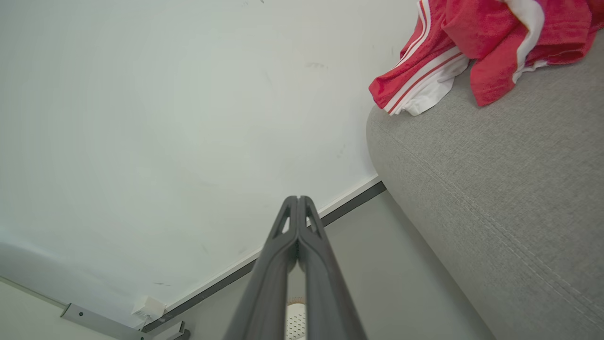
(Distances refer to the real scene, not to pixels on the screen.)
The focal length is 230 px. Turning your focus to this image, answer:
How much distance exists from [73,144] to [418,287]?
0.88m

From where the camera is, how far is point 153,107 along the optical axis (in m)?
0.53

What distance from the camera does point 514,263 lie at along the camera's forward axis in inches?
6.94

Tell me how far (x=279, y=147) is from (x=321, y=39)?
10.48 inches

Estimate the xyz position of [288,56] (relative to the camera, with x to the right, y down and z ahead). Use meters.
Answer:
(-0.028, -0.288, 0.506)

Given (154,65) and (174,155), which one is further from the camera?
(174,155)

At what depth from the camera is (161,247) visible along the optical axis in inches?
30.28

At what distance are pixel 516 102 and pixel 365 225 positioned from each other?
0.52 meters

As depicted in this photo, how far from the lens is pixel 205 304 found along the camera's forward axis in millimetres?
905

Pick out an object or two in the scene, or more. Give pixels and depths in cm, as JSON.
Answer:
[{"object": "clothing", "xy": [472, 43], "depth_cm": 22.9}]

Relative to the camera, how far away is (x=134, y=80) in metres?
0.50

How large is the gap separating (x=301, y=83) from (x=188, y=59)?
9.80 inches

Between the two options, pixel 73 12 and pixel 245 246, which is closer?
pixel 73 12

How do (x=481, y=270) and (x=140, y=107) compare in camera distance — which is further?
(x=140, y=107)

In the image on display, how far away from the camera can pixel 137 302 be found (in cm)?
90.8

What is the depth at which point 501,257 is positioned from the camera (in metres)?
0.19

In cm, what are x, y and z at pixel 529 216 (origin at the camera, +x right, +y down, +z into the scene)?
(17.9, 2.2, 17.3)

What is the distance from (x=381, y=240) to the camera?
62.7 centimetres
